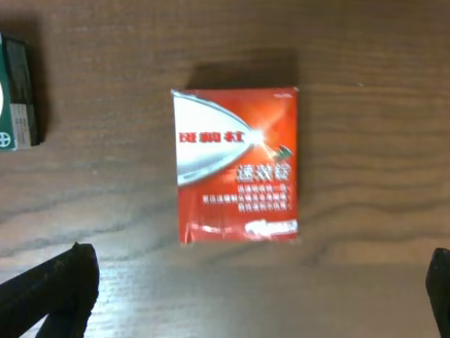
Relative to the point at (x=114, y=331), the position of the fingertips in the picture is higher.
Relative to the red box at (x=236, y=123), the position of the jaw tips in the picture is lower.
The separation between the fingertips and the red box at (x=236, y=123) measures 10.2cm.
